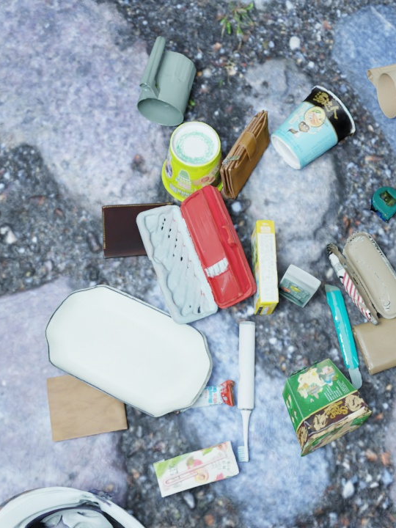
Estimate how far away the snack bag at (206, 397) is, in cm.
106.7
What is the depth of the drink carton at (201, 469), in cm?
102.5
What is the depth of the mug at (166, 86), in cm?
116.4
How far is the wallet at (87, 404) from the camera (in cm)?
104.7
